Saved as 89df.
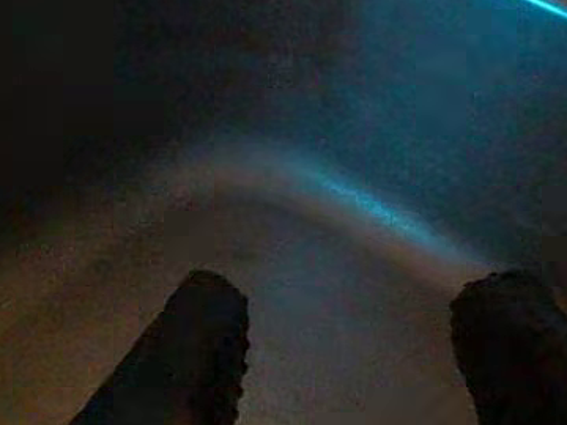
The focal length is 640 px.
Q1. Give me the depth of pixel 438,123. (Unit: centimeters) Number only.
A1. 35.6

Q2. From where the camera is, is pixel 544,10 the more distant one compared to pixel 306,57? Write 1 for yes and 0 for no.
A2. 0

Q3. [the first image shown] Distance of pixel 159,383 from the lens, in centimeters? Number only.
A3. 7.0

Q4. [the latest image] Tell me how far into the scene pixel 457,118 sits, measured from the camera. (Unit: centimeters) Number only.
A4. 35.0

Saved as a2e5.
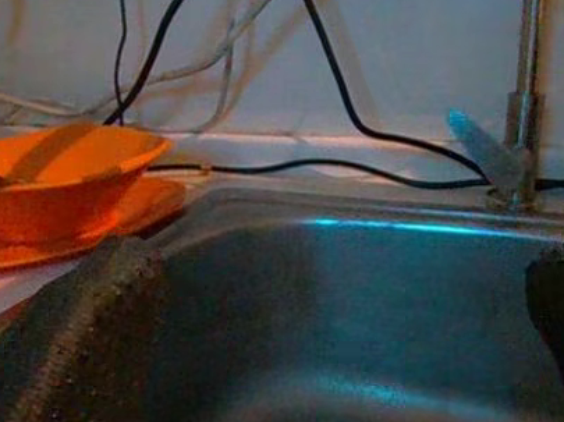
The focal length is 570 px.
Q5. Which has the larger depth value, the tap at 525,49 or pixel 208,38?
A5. pixel 208,38

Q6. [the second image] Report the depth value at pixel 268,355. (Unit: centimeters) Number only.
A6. 46.2

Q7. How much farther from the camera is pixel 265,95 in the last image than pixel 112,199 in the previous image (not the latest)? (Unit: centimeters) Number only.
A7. 19.5

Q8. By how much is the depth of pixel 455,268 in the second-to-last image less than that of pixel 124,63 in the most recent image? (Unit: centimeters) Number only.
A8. 20.3

